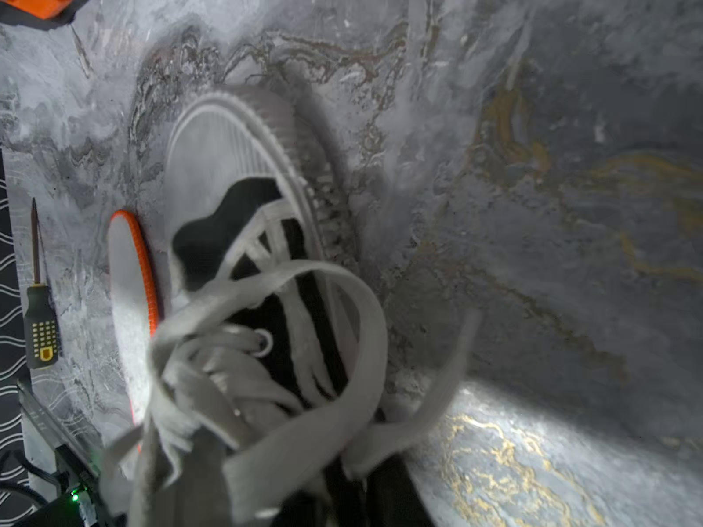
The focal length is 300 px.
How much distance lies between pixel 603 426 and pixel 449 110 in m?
0.111

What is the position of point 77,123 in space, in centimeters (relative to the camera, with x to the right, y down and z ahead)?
(-23.8, -11.4, 25.7)

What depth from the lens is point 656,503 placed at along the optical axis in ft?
0.296

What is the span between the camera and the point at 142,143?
20.9 cm

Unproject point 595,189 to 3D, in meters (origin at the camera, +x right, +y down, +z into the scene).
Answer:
(0.074, -0.021, 0.088)

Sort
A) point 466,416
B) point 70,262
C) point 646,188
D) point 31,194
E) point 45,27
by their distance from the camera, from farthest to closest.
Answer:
point 31,194, point 70,262, point 45,27, point 466,416, point 646,188

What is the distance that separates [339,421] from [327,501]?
17 mm

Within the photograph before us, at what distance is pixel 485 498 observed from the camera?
0.381ft

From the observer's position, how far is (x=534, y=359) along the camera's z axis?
0.333ft

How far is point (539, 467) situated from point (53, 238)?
446mm

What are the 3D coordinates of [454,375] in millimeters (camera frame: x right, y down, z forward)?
(40, 41, 116)

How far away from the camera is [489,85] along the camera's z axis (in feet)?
0.323

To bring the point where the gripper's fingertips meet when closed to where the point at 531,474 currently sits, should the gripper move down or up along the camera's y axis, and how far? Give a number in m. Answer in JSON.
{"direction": "down", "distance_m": 0.022}

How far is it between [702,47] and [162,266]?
0.883 feet

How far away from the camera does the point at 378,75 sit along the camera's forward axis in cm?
11.7

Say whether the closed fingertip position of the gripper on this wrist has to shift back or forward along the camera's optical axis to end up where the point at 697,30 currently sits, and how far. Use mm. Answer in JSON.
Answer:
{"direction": "back", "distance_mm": 22}

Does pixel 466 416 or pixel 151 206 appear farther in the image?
pixel 151 206

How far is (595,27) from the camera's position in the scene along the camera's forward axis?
0.274ft

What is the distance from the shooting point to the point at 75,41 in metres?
0.243

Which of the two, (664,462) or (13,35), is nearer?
(664,462)

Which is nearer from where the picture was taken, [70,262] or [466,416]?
[466,416]

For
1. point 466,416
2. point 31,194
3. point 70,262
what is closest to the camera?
point 466,416

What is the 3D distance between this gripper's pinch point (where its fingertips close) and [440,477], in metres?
0.057

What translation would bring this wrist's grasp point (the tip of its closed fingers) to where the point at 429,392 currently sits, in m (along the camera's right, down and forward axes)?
(0.031, 0.000, 0.025)

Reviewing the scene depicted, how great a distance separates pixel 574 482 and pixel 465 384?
1.69 inches

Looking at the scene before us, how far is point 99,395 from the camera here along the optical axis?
12.09 inches

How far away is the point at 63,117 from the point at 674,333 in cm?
42.6
